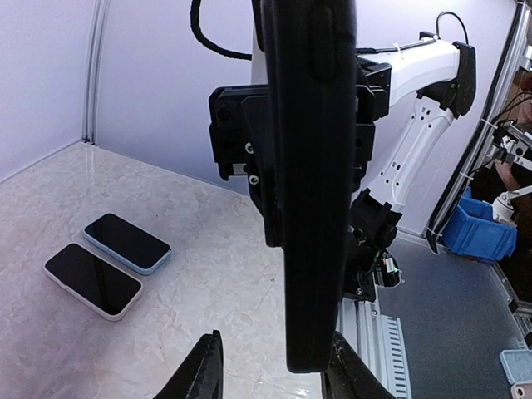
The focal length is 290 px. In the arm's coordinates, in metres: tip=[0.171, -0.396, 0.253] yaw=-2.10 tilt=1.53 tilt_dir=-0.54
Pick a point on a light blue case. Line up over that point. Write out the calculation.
Light blue case: pixel (145, 272)
Where the gripper would land: below the image
Error right in the image ≈ -0.128 m
Error up in the image ≈ 0.241 m
Image right, in the arm's axes = (cos(yaw), sin(yaw)) = (cos(-2.10), sin(-2.10)) = (-0.505, -0.863)
Image up, in the arm's axes = (-sin(yaw), cos(yaw)) = (0.863, -0.505)
Move = error right × image right + error up × image up = -0.128 × (-0.505, -0.863) + 0.241 × (0.863, -0.505) = (0.273, -0.011) m
Target = tip + move = (0.171, -0.396) + (0.273, -0.011) = (0.444, -0.407) m
Length of the move = √(0.273² + (-0.011)²) = 0.273 m
Lined up before moving (within 0.02 m)? 0.273 ≥ 0.02, so no
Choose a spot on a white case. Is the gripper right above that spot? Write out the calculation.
White case: pixel (113, 317)
Where the gripper would land: below the image
Error right in the image ≈ -0.144 m
Error up in the image ≈ 0.149 m
Image right, in the arm's axes = (cos(yaw), sin(yaw)) = (cos(-2.10), sin(-2.10)) = (-0.505, -0.863)
Image up, in the arm's axes = (-sin(yaw), cos(yaw)) = (0.863, -0.505)
Move = error right × image right + error up × image up = -0.144 × (-0.505, -0.863) + 0.149 × (0.863, -0.505) = (0.201, 0.049) m
Target = tip + move = (0.171, -0.396) + (0.201, 0.049) = (0.372, -0.347) m
Length of the move = √(0.201² + 0.049²) = 0.207 m
Lined up (within 0.02 m)? 0.207 ≥ 0.02, so no
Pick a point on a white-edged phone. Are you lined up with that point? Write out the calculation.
White-edged phone: pixel (108, 290)
Where the gripper would land: below the image
Error right in the image ≈ -0.166 m
Error up in the image ≈ 0.187 m
Image right, in the arm's axes = (cos(yaw), sin(yaw)) = (cos(-2.10), sin(-2.10)) = (-0.505, -0.863)
Image up, in the arm's axes = (-sin(yaw), cos(yaw)) = (0.863, -0.505)
Move = error right × image right + error up × image up = -0.166 × (-0.505, -0.863) + 0.187 × (0.863, -0.505) = (0.245, 0.049) m
Target = tip + move = (0.171, -0.396) + (0.245, 0.049) = (0.416, -0.347) m
Length of the move = √(0.245² + 0.049²) = 0.250 m
Lined up (within 0.02 m)? 0.250 ≥ 0.02, so no
